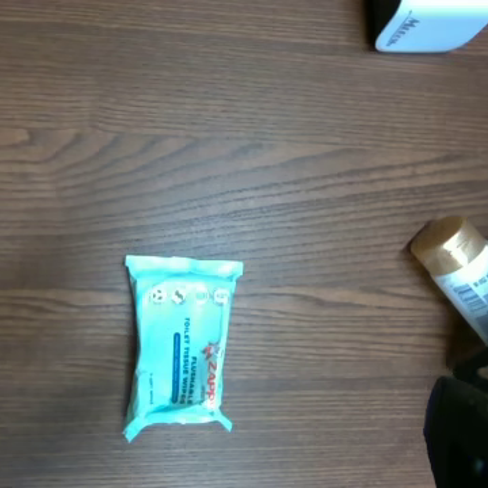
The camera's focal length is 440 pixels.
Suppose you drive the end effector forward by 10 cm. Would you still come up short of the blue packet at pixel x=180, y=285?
Yes
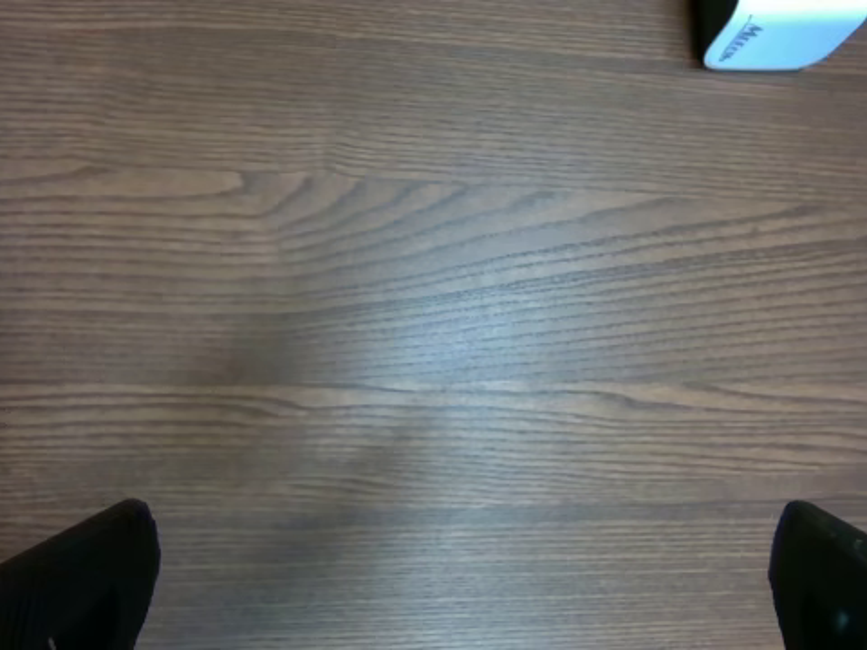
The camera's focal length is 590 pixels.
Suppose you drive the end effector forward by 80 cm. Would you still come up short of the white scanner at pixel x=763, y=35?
No
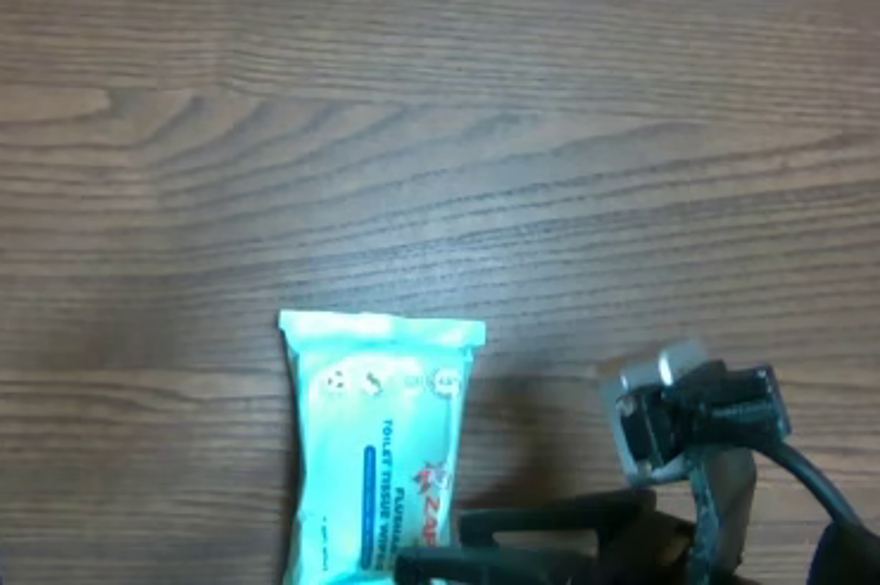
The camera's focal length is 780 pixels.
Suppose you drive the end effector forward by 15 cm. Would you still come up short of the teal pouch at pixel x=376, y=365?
Yes
